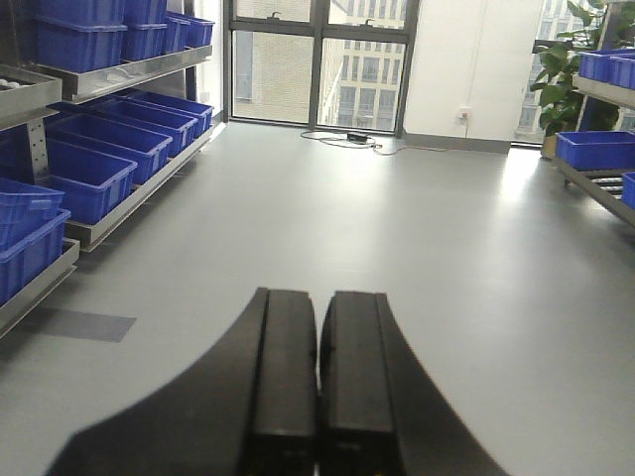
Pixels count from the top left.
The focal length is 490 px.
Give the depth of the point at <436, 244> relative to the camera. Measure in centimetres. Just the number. 234.3
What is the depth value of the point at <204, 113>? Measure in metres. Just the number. 3.042
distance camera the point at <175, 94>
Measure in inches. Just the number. 132.1
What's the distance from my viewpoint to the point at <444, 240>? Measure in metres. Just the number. 2.401
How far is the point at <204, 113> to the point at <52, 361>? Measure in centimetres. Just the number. 193.9
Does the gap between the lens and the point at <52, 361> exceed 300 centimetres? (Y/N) N.
